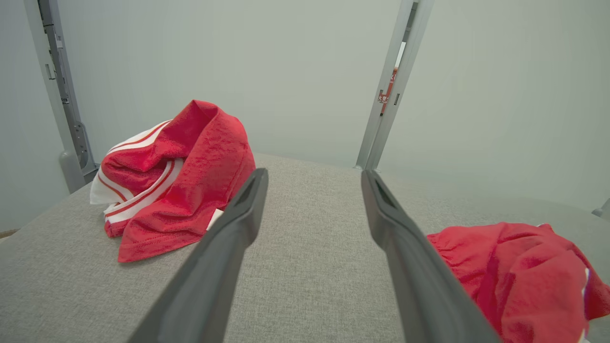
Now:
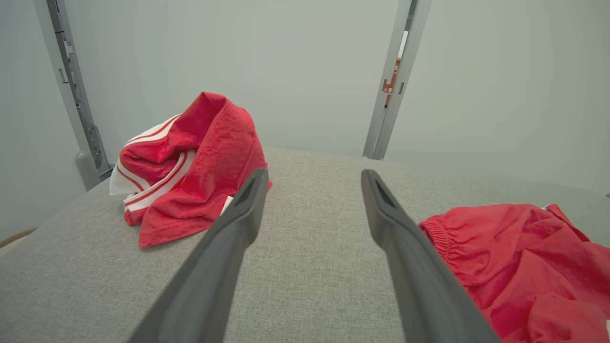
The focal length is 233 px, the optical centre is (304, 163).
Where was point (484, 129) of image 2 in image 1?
[476, 143]
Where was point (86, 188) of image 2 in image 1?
[68, 190]
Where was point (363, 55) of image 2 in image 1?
[360, 65]
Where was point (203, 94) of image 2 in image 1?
[193, 102]
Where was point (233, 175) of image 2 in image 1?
[222, 187]
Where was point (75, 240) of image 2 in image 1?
[50, 252]
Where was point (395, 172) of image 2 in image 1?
[389, 185]
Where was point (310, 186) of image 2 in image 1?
[302, 199]
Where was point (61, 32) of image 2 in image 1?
[51, 25]
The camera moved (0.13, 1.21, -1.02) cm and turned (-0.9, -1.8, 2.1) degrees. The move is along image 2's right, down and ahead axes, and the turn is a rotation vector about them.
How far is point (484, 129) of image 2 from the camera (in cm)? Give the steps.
Match in image 1: (476, 143)
Lens distortion: small
With the camera's turn undone = (476, 143) rotated by (0.9, 1.8, -2.1) degrees = (487, 132)
Disparity in x = 487 - 484 = 3 px, too small to triangulate
Depth by eye ≈ 74.7 cm
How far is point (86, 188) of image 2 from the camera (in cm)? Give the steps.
Match in image 1: (68, 190)
Lens distortion: too large to triangulate
Depth by eye ≈ 65.1 cm
